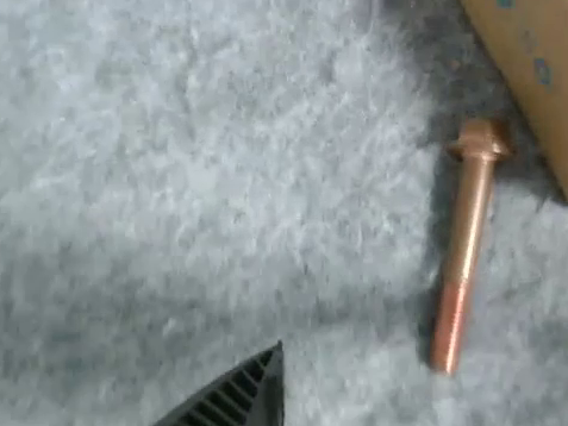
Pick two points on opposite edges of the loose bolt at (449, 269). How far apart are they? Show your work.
True span ≈ 7.3 cm
Endpoints: (429, 357), (486, 119)
Apparent span = √((486 - 429)² + (357 - 119)²) = 245 px
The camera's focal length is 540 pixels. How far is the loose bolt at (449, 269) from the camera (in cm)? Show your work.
Depth = focal length · true span / apparent span = 540 · 7.3 / 245 = 16.1 cm
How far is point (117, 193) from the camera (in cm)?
17.9
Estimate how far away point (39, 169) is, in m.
0.181
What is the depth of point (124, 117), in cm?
17.9
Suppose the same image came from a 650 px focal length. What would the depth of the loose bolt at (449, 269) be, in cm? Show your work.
Depth = focal length · true span / apparent span = 650 · 7.3 / 245 = 19.4 cm
